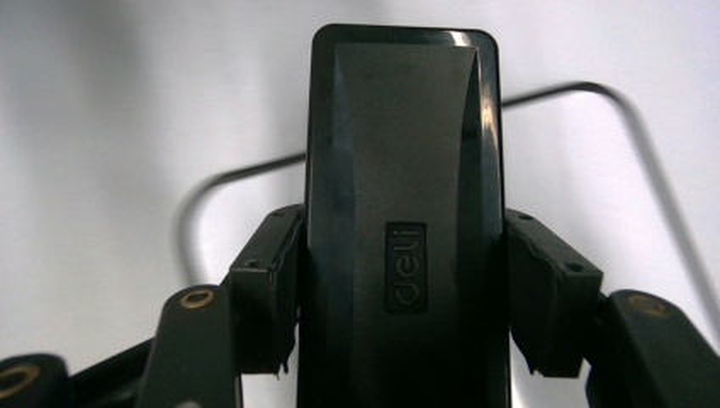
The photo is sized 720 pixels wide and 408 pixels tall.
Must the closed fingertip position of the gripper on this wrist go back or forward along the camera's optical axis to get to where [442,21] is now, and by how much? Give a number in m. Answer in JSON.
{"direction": "forward", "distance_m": 0.025}

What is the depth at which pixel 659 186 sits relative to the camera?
0.438 feet

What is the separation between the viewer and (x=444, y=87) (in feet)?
0.273

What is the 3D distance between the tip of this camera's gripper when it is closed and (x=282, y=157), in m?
0.042

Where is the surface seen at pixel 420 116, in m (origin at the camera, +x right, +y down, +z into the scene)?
(0.014, -0.019, 0.082)

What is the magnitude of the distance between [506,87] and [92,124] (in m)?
0.142

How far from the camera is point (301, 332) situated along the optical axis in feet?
0.255

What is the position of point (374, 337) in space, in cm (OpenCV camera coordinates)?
(0.3, 2.8, 7.6)

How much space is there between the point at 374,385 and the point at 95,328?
88 millimetres

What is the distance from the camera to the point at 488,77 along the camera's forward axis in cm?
8.4

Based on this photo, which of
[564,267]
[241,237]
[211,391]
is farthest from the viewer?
[241,237]

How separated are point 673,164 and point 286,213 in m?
0.146

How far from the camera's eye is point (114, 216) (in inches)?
4.49

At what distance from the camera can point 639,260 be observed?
0.416 ft

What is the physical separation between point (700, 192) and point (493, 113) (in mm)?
113

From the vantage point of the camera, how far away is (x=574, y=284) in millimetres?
61

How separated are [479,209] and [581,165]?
74 millimetres

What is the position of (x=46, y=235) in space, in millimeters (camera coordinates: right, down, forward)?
(-95, 10, 111)

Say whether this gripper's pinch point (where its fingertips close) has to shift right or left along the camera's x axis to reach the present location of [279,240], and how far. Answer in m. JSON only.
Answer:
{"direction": "left", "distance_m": 0.025}

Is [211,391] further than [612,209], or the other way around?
[612,209]

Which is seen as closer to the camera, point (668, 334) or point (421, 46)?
point (668, 334)

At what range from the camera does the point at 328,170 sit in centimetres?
8.1

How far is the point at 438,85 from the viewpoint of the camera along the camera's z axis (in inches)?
3.27

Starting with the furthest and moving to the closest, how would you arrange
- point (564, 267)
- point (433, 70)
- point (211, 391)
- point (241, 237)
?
point (241, 237), point (433, 70), point (564, 267), point (211, 391)

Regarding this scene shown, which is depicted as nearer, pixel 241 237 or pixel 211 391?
pixel 211 391

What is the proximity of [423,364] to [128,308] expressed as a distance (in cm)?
9.0

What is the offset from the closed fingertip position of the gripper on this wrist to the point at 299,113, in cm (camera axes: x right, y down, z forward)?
(-2.9, -3.7, 1.3)
